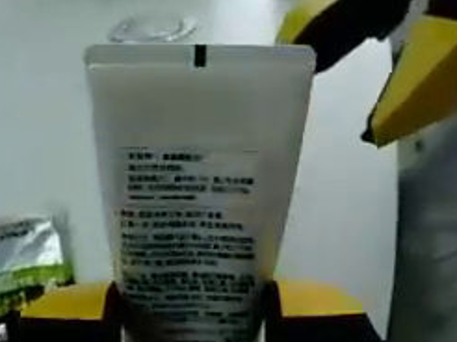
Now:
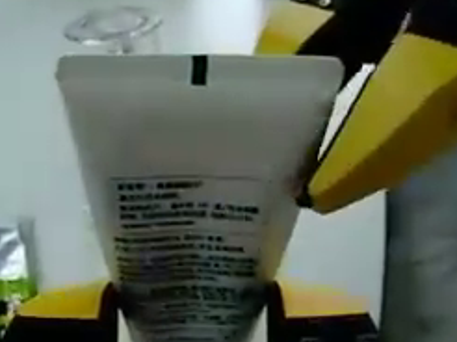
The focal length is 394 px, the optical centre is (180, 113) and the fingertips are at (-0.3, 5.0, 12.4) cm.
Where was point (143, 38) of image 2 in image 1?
[179, 41]
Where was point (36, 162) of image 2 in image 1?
[66, 157]
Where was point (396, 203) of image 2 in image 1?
[408, 195]
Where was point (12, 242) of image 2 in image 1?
[46, 231]
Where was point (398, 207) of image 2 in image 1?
[410, 199]
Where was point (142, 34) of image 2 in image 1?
[178, 38]
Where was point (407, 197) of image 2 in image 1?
[419, 190]
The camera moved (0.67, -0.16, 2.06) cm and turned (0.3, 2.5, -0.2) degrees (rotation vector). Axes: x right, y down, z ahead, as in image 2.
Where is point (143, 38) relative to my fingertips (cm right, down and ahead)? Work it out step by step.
Match in image 1: (179, 41)
Lens distortion: small
Corrected for the turn = (179, 41) rotated by (-0.3, -2.5, 0.2) degrees = (162, 43)
Shift in x = 162 - 143 = 19 px
Pixels from centre = 162 - 180 = -18 px
Depth = (focal length * move right - pixels from centre * move ahead) / shift = (394 * 0.67 - (-18) * 2.06) / 19 = (263.98 - (-37.08)) / 19 = 301.06 / 19 = 15.8 cm
Right of the camera = (x - centre x) * depth / focal length = (143 - 180) * 15.8 / 394 = -1.5 cm
Down from the camera = (y - centre y) * depth / focal length = (38 - 113) * 15.8 / 394 = -3.0 cm
From the fingertips = (right, down, depth) - fingertips = (-1.5, -3.0, 15.8) - (-0.3, 5.0, 12.4) = (-1.2, -8.0, 3.4) cm
Is that point where the fingertips would close? no
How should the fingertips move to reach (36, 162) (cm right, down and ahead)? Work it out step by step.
Match in image 1: (66, 157)
Lens distortion: too large to triangulate
Depth by eye: about 34.7 cm
Right of the camera: about -13.4 cm
Down from the camera: about 4.6 cm
From the fingertips = (right, down, depth) - fingertips = (-13.4, 4.6, 34.7) - (-0.3, 5.0, 12.4) = (-13.1, -0.4, 22.3) cm
Is that point where the fingertips would close? no
